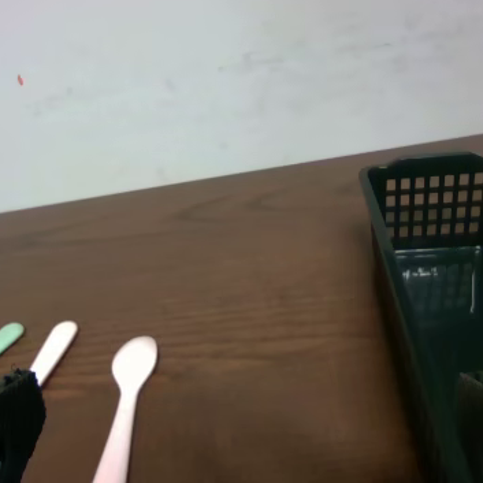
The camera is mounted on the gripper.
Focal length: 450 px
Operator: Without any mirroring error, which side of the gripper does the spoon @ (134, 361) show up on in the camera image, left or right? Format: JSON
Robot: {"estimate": "left"}
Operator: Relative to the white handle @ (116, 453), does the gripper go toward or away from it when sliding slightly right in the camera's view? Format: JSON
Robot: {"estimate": "away from"}
